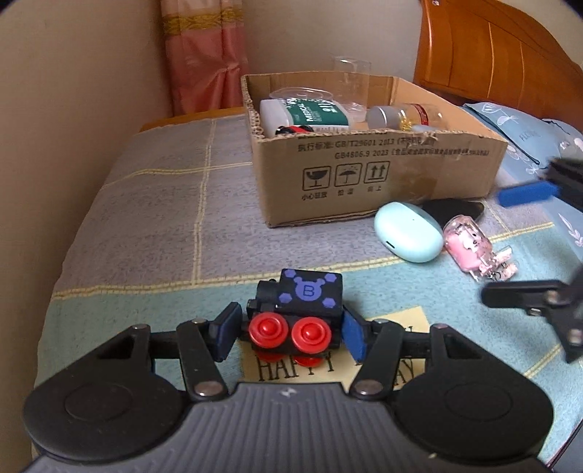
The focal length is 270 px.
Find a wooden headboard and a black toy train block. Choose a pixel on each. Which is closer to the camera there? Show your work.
Wooden headboard: at (480, 50), depth ≈ 69.0 cm
Black toy train block: at (294, 314), depth ≈ 13.1 cm
Comparison: 13.1 < 69.0
Answer: black toy train block
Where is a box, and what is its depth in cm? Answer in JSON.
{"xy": [310, 176], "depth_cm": 18.3}
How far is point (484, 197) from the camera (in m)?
0.255
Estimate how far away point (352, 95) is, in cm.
33.2
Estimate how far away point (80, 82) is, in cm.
25.0
